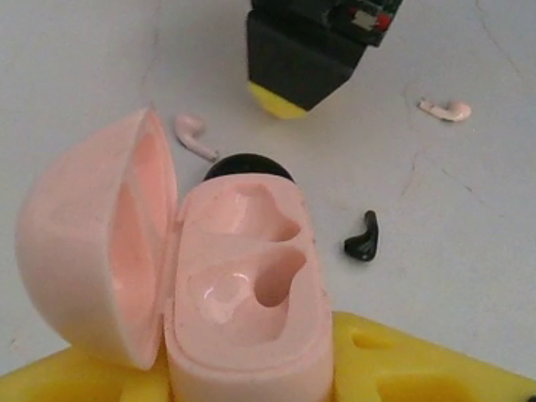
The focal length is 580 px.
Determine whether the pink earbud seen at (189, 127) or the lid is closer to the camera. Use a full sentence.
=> Between the pink earbud seen at (189, 127) and the lid, the one that comes first in depth is the lid.
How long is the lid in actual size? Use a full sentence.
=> The object referred to as the lid is roughly 1.2 in long.
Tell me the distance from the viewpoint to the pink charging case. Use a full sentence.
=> As far as I can tell, the pink charging case is 2.7 in from the camera.
